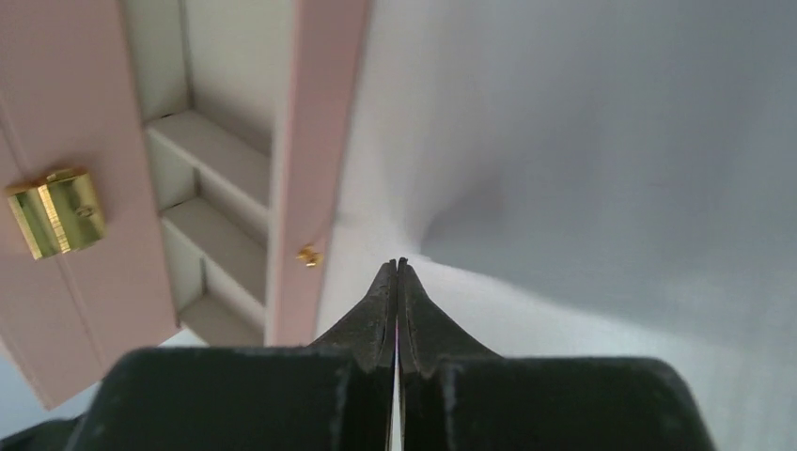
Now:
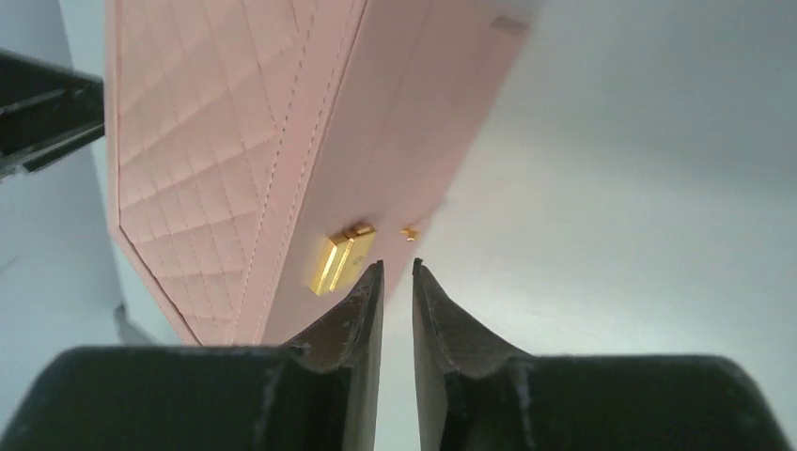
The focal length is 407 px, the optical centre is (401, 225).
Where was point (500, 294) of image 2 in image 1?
[347, 251]
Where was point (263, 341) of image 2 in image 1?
[40, 354]
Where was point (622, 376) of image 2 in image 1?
on the gripper
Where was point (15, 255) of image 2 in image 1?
out of view
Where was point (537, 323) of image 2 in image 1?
hidden
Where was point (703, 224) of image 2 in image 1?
[522, 126]
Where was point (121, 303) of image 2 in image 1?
hidden
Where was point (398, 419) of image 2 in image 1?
hidden
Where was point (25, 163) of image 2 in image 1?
out of view
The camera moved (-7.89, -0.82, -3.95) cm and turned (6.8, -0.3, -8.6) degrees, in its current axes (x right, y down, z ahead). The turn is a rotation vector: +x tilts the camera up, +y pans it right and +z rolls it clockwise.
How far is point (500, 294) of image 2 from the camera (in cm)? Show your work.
In image 1: (347, 251)
Lens distortion: small
With the camera's turn undone = (347, 251) rotated by (-6.8, 0.3, 8.6) degrees = (341, 291)
Shift in x = 341 - 500 = -159 px
Pixels from centre = 341 - 401 = -60 px
Depth = (focal length * move right - pixels from centre * move ahead) / shift = (407 * (-7.89) - (-60) * (-3.95)) / (-159) = (-3211.23 - 237) / (-159) = -3448.23 / (-159) = 21.7 cm
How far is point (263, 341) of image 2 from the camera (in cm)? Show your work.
In image 1: (40, 354)
Lens distortion: small
With the camera's turn undone = (40, 354) rotated by (-6.8, 0.3, 8.6) degrees = (11, 350)
Shift in x = 11 - 263 = -252 px
Pixels from centre = 11 - 401 = -390 px
Depth = (focal length * move right - pixels from centre * move ahead) / shift = (407 * (-7.89) - (-390) * (-3.95)) / (-252) = (-3211.23 - 1540.5) / (-252) = -4751.73 / (-252) = 18.9 cm
